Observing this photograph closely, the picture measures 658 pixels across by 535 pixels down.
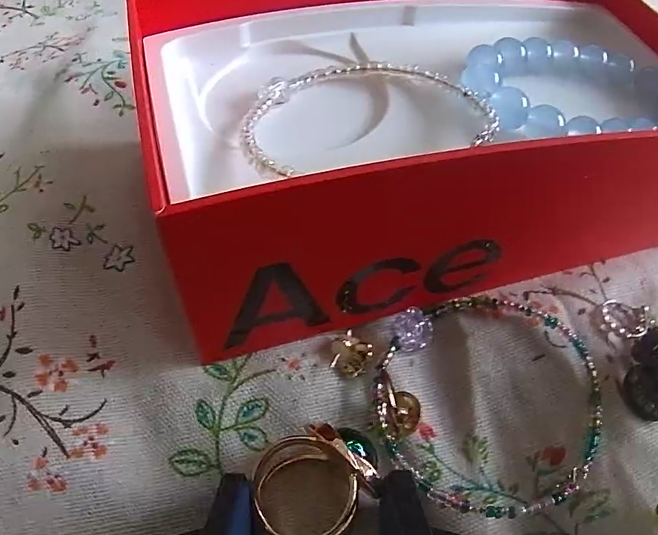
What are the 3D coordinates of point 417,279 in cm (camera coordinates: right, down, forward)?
(2.2, 0.3, 13.3)

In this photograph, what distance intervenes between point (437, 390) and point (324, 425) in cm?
3.0

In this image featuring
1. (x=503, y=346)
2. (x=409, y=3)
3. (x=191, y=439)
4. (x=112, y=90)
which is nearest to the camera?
(x=191, y=439)

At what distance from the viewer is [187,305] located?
0.367 feet

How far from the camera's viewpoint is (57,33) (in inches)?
9.38

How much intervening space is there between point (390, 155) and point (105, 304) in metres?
0.084

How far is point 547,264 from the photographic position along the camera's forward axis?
14.9 cm

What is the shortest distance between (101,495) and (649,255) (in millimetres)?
179

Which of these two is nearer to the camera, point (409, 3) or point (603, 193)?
point (603, 193)

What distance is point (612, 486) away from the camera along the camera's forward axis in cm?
11.2

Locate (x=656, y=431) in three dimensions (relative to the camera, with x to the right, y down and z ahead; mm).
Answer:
(88, 41, 120)

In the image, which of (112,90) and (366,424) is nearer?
(366,424)

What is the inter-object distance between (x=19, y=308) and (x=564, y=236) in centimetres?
15.1

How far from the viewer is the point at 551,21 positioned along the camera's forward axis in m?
0.169

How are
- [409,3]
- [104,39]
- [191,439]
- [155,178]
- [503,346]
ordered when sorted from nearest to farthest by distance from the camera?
[155,178], [191,439], [503,346], [409,3], [104,39]

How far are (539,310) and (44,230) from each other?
0.491 ft

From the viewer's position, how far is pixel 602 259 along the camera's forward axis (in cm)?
15.8

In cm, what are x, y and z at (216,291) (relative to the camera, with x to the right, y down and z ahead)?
(-2.3, 0.5, 11.1)

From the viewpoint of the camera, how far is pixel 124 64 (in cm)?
20.4

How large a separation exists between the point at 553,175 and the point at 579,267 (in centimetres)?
5.3

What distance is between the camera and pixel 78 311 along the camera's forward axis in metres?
0.136

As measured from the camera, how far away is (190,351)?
0.133 meters

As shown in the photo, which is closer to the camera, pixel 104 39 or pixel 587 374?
pixel 587 374
